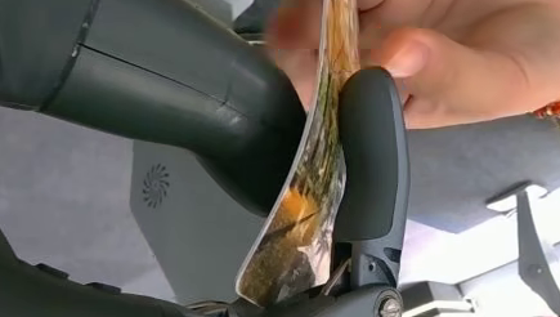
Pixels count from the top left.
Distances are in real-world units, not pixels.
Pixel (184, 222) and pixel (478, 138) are 2.04 metres apart.
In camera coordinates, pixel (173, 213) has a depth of 1.14 metres.
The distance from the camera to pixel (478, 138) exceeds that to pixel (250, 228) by 1.62 metres.
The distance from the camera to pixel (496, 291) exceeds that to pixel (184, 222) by 4.68 metres.
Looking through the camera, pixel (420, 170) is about 2.95 metres away.
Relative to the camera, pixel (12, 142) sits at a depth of 1.86 metres.
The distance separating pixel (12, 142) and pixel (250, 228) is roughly 1.09 metres.
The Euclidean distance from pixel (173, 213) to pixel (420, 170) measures 2.06 metres.
